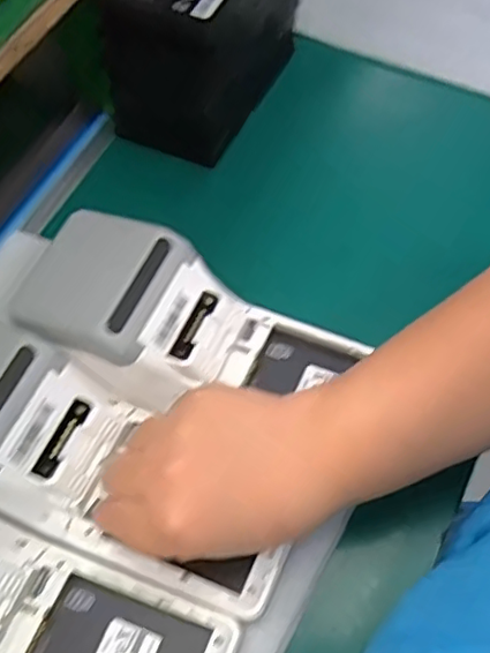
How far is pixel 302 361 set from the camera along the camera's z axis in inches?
14.39

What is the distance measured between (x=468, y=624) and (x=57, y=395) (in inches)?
8.21

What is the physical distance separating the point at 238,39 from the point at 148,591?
1.022 ft

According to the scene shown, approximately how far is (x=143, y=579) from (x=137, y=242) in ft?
0.548

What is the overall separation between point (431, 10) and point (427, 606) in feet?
1.488

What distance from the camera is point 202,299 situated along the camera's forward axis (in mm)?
348

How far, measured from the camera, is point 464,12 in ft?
1.698

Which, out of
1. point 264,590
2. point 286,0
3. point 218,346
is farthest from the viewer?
point 286,0

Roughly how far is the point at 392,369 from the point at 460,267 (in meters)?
0.272

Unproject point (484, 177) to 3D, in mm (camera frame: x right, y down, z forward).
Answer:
(177, -106, 499)

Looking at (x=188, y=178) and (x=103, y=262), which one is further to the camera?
(x=188, y=178)

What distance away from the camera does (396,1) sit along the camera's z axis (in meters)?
0.553

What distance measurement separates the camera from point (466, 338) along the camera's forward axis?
27.5 cm

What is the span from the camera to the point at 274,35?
1.549 feet

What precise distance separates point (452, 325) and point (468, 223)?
26.2cm

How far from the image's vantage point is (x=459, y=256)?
52.3 cm

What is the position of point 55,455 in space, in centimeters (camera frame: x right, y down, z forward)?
(-8.8, 6.1, 30.6)

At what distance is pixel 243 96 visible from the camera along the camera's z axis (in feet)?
1.514

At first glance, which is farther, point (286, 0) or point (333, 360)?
point (286, 0)

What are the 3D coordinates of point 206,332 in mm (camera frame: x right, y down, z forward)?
(-19, 5, 339)

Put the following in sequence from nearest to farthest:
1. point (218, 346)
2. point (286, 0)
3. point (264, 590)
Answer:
1. point (264, 590)
2. point (218, 346)
3. point (286, 0)

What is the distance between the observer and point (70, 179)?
457 millimetres
